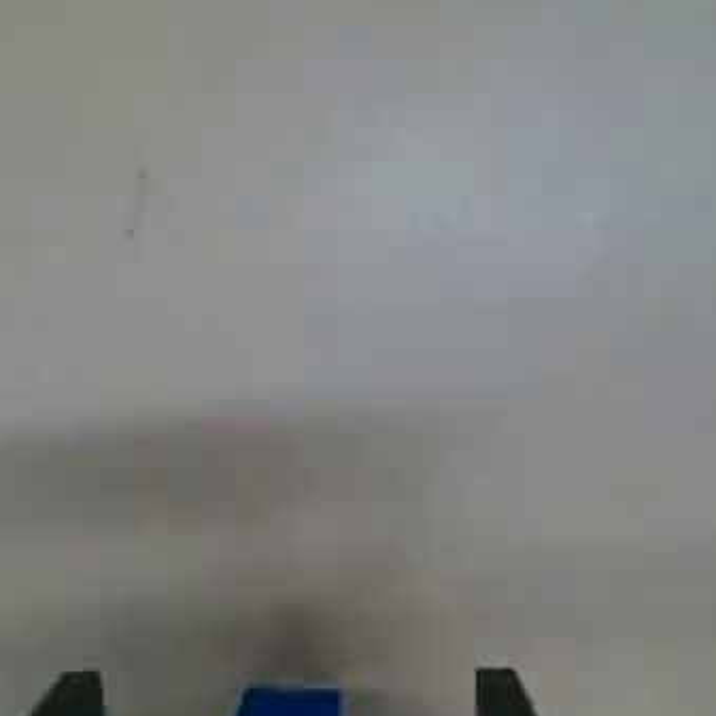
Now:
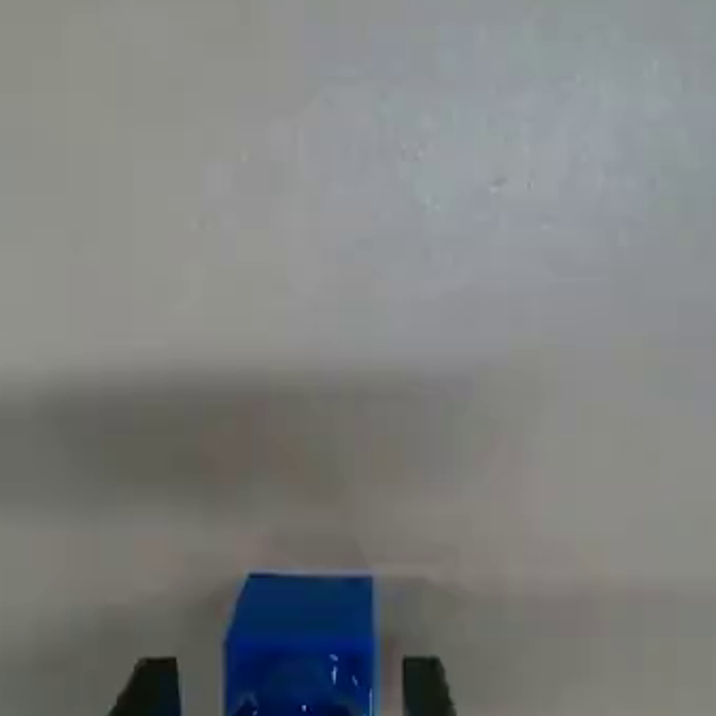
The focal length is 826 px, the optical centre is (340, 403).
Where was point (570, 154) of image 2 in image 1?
[476, 376]
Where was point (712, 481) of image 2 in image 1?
[591, 616]
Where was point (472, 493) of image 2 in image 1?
[410, 627]
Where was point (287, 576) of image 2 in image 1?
[270, 692]
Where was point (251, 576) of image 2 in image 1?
[243, 692]
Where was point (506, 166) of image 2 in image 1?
[429, 386]
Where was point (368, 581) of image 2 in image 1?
[339, 691]
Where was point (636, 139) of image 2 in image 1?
[524, 365]
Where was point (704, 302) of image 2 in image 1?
[579, 483]
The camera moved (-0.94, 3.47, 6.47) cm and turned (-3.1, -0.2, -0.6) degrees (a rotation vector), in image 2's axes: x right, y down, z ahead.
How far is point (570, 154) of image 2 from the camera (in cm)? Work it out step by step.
Match in image 1: (476, 376)
Lens distortion: small
With the camera's turn undone = (476, 376) rotated by (3.1, 0.2, 0.6) degrees = (480, 333)
Parallax in y = 333 - 154 = 179 px
Pixels from centre = 333 - 403 = -70 px
Depth = (focal length * move down - pixels from centre * move ahead) / parallax = (826 * 3.47 - (-70) * 6.47) / 179 = (2866.22 - (-452.9)) / 179 = 3319.12 / 179 = 18.5 cm
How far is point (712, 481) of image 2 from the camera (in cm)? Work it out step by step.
Match in image 1: (591, 616)
Lens distortion: small
With the camera's turn undone = (591, 616) rotated by (3.1, 0.2, 0.6) degrees = (589, 572)
Parallax in x = 589 - 712 = -123 px
Pixels from centre = 589 - 340 = 249 px
Depth = (focal length * move right - pixels from centre * move ahead) / parallax = (826 * (-0.94) - 249 * 6.47) / (-123) = (-776.44 - 1611.03) / (-123) = -2387.47 / (-123) = 19.4 cm
